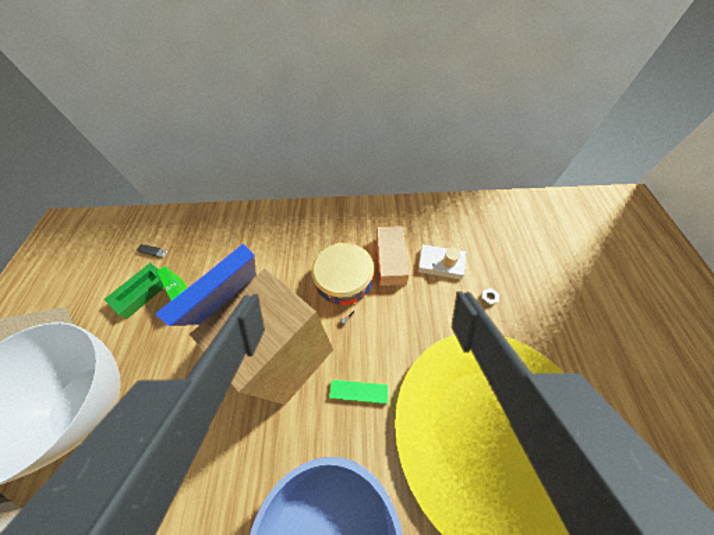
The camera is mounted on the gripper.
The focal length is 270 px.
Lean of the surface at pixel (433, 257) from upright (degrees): 89
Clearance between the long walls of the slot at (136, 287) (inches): 0.8
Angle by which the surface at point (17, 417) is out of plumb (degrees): 32
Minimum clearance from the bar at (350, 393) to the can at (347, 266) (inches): 3.8
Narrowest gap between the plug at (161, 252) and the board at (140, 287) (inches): 0.7
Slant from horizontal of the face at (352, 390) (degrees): 1
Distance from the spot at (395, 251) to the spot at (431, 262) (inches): 2.2
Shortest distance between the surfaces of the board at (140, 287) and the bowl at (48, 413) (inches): 1.9
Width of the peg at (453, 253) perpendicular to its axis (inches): 0.8
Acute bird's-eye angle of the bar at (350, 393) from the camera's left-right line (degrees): 5
